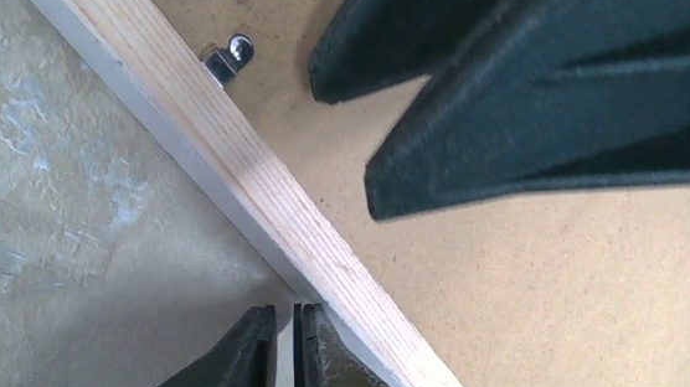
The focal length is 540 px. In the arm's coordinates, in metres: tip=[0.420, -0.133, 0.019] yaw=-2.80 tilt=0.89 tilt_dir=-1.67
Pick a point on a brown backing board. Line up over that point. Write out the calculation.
Brown backing board: at (590, 299)
Where the gripper would land: (286, 317)
Error right in the picture ≈ 0.140 m
Error up in the picture ≈ -0.008 m (as if seen from straight overhead; perspective puts the point's pixel above the landing spot)
Picture right, in the arm's axes = (cos(yaw), sin(yaw)) = (cos(-2.80), sin(-2.80)) = (-0.942, -0.335)
Picture up, in the arm's axes = (-sin(yaw), cos(yaw)) = (0.335, -0.942)
Move = error right × picture right + error up × picture up = 0.140 × (-0.942, -0.335) + (-0.008) × (0.335, -0.942) = (-0.135, -0.039) m
Goal = tip + move = (0.420, -0.133) + (-0.135, -0.039) = (0.285, -0.172) m
Length of the move = √((-0.135)² + (-0.039)²) = 0.141 m
Lined up to begin with (within 0.02 m)? 0.141 ≥ 0.02, so no
